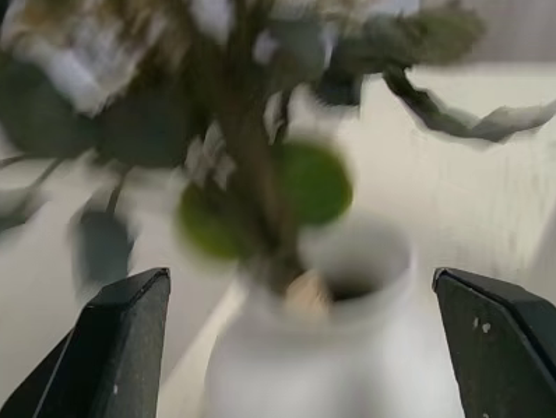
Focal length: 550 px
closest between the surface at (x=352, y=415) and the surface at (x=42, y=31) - the surface at (x=42, y=31)
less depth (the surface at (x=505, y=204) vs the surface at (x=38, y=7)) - the surface at (x=38, y=7)
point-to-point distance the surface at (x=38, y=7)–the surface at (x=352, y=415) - 11.5 cm
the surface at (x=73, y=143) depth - 11.3 cm
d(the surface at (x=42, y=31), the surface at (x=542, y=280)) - 23.8 cm
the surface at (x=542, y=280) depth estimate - 25.8 cm
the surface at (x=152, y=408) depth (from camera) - 8.5 cm
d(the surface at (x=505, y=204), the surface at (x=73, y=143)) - 35.3 cm
